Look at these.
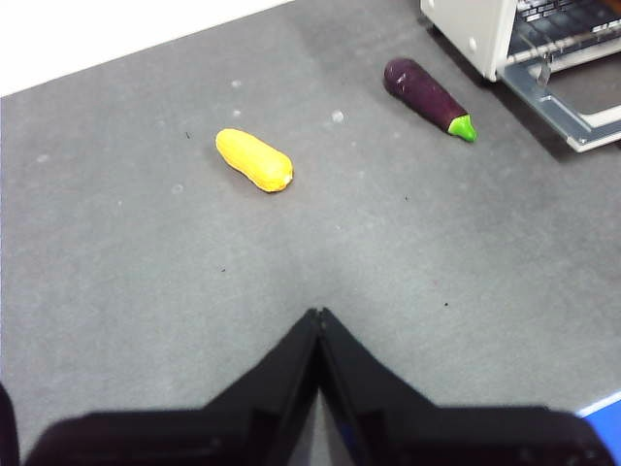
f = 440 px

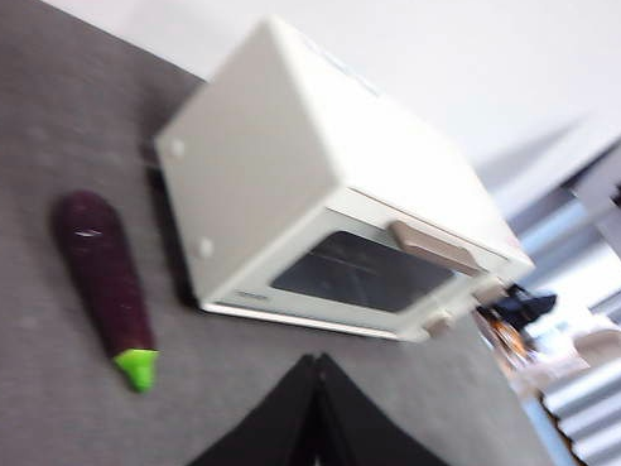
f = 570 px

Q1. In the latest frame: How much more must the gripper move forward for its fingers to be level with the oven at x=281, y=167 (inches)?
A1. 13.2 inches

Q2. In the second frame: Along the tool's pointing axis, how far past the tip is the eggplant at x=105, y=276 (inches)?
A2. 11.2 inches

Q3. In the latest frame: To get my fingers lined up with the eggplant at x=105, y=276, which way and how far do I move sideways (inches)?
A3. left 6.1 inches

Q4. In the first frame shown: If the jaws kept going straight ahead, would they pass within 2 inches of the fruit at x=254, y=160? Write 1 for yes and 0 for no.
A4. 0

